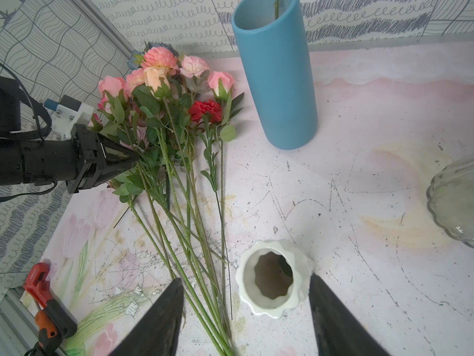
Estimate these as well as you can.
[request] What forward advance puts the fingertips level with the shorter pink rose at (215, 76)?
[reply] Close to 41.5cm.
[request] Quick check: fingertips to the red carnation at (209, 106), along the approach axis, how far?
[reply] About 35.7cm, forward only.
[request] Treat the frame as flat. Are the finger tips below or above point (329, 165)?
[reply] In the frame, the finger tips are below point (329, 165).
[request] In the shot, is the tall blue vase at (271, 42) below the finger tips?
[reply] Nope.
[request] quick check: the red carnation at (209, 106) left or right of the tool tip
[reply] For the red carnation at (209, 106), it's left.
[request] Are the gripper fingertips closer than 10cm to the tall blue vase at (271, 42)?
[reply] nope
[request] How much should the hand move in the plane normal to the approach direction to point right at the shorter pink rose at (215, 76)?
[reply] It's 6.5cm left and 7.2cm up in the gripper's frame.
